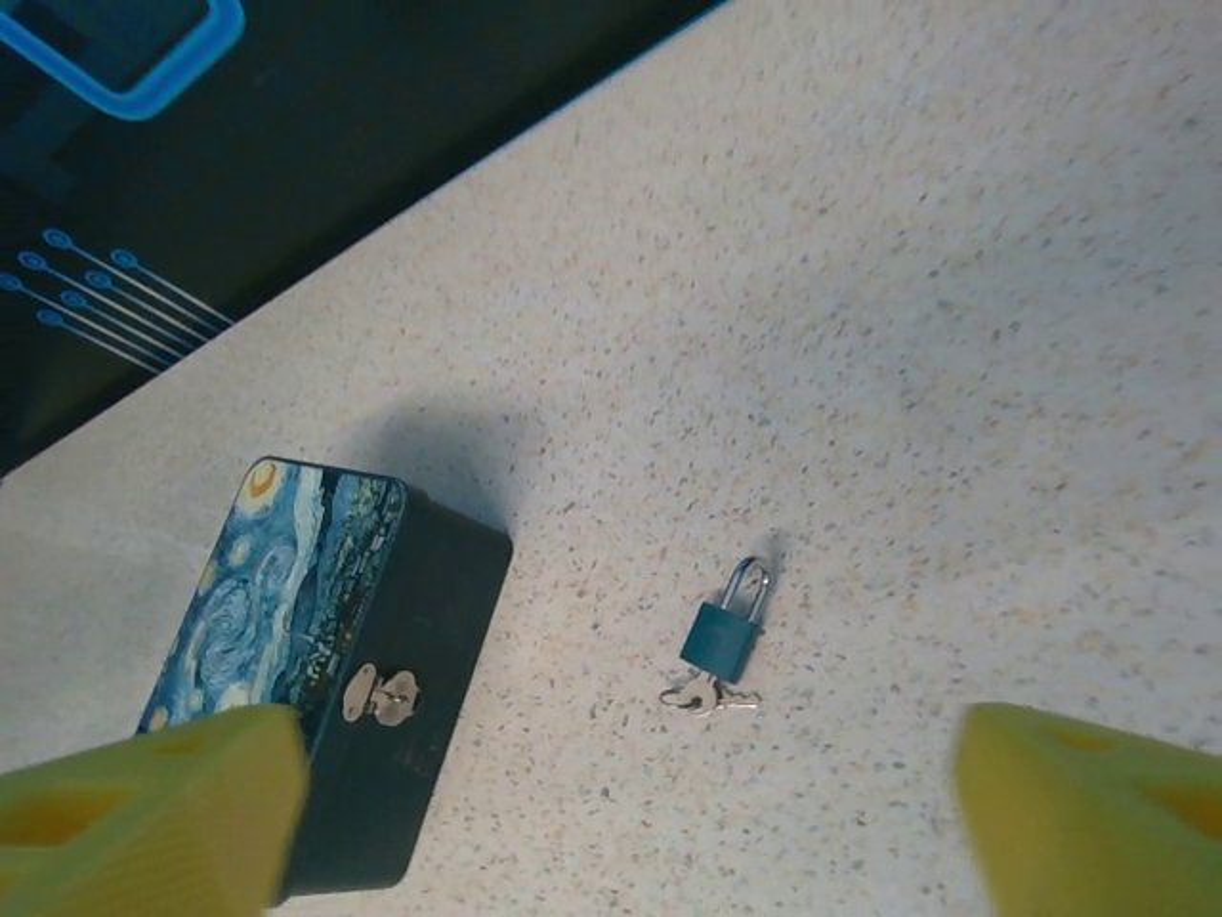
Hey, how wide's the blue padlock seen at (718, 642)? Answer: Approximately 23 mm
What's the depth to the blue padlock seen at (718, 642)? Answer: Approximately 281 mm
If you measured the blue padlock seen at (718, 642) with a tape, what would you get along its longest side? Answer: Approximately 48 mm
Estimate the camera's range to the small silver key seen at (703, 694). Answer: Approximately 285 mm
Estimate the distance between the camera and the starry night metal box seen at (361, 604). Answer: Approximately 300 mm
